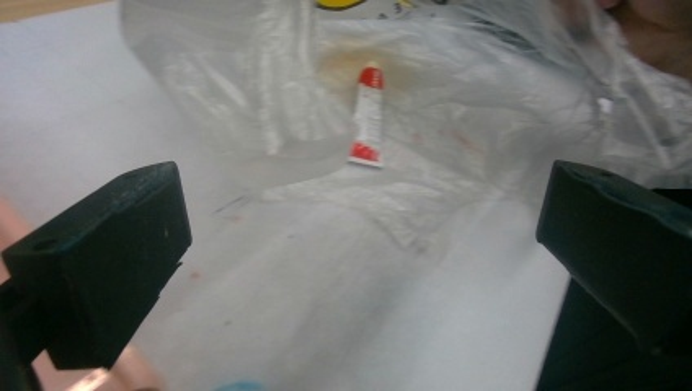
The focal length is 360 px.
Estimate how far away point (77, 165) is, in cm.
22.9
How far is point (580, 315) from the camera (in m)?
0.218
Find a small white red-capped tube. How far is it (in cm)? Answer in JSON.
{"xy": [366, 150], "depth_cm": 28.3}
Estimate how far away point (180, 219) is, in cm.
7.9
